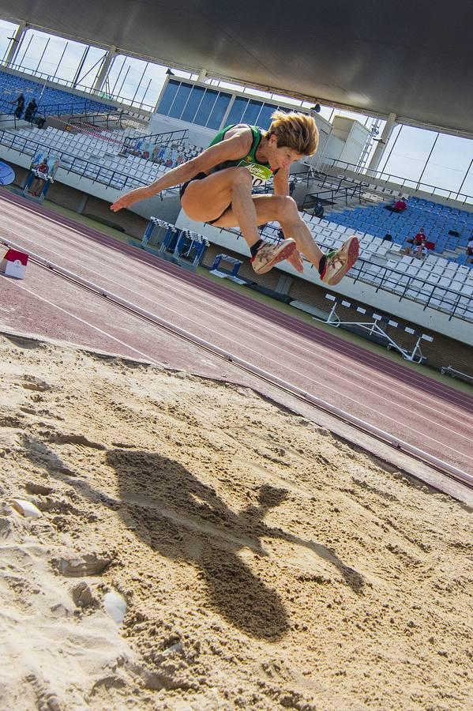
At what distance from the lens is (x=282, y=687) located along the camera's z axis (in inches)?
77.5

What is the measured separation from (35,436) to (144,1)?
24741mm

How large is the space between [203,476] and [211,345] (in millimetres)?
3720

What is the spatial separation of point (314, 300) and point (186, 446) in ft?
58.2

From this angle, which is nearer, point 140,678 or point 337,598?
point 140,678

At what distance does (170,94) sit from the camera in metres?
30.4

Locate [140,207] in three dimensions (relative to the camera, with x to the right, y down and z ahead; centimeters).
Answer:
(-357, -554, 2414)

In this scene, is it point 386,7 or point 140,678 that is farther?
point 386,7

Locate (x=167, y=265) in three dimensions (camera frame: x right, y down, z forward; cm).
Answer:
(-193, -252, 1817)

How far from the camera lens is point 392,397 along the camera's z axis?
32.8 ft

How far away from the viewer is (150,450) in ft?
11.7

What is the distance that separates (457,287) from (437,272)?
40.5 inches

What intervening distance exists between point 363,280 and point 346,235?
323 centimetres

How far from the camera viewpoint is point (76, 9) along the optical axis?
29500 mm

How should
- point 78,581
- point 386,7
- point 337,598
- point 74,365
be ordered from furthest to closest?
1. point 386,7
2. point 74,365
3. point 337,598
4. point 78,581

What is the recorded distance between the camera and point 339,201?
25.6m

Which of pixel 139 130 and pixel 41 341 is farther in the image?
pixel 139 130

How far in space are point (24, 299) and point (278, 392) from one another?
263 cm

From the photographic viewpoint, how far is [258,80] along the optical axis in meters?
29.2

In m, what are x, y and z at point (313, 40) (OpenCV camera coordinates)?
(2.45, -10.07, 20.66)

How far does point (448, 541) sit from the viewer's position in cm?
386

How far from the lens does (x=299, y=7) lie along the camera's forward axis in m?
18.4

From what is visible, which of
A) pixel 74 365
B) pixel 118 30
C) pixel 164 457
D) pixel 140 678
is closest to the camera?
pixel 140 678
